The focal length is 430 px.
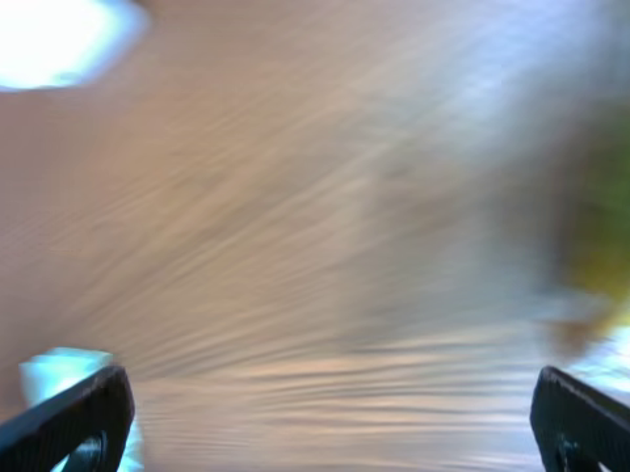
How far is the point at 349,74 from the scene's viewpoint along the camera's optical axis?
0.636 ft

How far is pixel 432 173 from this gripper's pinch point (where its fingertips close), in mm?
122

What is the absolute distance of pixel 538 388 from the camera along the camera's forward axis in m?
0.09

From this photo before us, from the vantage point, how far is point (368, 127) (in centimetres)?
19.7

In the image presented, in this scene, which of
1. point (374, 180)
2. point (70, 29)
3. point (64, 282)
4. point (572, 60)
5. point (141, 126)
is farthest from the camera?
point (64, 282)

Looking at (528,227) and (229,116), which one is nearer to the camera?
(528,227)

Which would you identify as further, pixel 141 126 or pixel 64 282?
pixel 64 282

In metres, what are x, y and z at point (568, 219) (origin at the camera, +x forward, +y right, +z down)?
(0.166, 0.102, -0.007)

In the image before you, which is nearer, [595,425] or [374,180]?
[595,425]

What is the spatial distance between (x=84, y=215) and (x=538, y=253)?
0.997ft

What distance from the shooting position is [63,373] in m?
0.38

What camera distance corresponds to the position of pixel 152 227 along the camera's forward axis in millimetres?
288

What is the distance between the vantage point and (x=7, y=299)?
1.377ft

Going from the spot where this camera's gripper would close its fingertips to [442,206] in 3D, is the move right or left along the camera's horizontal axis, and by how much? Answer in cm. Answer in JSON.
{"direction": "right", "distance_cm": 5.4}

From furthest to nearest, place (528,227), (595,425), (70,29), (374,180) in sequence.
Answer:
(70,29) > (374,180) > (528,227) > (595,425)

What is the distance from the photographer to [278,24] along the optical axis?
20.4 cm

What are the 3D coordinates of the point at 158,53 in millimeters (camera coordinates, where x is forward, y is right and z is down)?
(246, -90, -105)

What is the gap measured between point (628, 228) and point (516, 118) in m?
0.06

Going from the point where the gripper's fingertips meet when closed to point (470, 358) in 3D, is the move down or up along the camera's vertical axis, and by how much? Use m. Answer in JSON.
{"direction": "down", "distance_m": 0.025}

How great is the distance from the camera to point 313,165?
216 millimetres

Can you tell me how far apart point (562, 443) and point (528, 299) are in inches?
4.36

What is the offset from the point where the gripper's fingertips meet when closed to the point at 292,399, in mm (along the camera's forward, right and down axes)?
(173, -17, 68)

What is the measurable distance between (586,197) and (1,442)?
18.5cm

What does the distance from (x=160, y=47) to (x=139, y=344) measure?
0.21 metres

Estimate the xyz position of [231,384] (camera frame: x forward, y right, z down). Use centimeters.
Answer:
(29.2, -5.7, 10.2)

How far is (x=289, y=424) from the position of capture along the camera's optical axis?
27.5 cm

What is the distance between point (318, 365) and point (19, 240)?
300 mm
